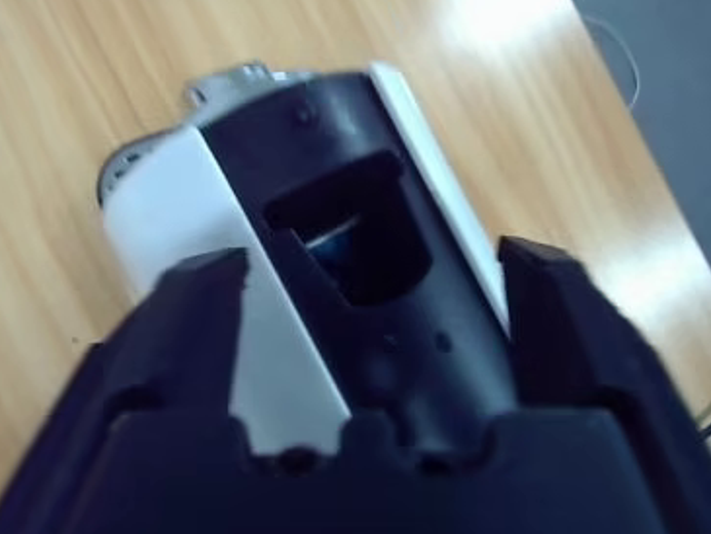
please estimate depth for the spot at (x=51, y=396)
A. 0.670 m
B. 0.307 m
B
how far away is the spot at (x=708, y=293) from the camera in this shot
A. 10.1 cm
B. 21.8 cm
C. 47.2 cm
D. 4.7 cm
C
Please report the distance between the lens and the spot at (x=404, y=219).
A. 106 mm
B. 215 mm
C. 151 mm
C
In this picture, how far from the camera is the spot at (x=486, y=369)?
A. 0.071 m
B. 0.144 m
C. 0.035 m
B
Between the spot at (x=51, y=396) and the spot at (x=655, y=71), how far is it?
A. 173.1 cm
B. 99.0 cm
A
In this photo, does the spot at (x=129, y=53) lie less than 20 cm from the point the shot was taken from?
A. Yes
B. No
B
